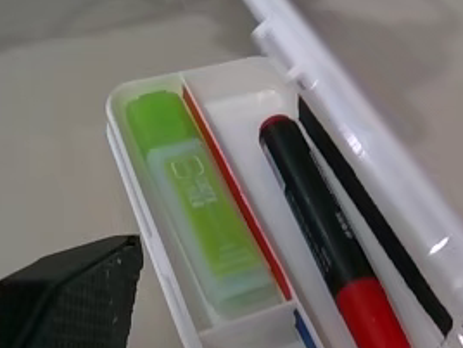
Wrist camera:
Wider than 40 mm? I mean the lime-green stubby highlighter.
No
Work out how far the red cap at (367,309) is from the camera's viewpoint.
Approximately 242 mm
